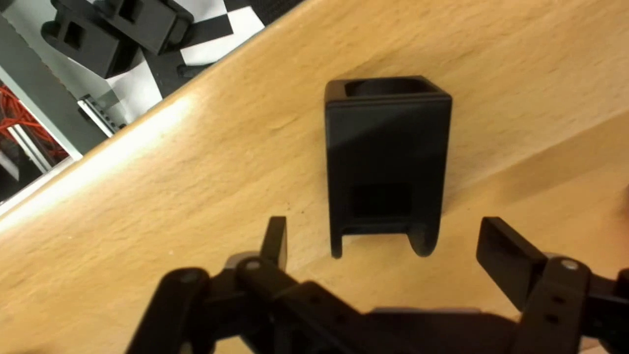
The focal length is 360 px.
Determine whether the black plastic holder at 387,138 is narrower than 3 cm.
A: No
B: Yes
A: No
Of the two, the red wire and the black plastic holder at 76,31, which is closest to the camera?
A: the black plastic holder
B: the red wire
A: the black plastic holder
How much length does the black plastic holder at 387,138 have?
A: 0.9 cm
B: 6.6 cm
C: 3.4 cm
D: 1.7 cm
B: 6.6 cm
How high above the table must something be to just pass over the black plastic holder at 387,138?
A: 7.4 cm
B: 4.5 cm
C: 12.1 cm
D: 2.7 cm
B: 4.5 cm
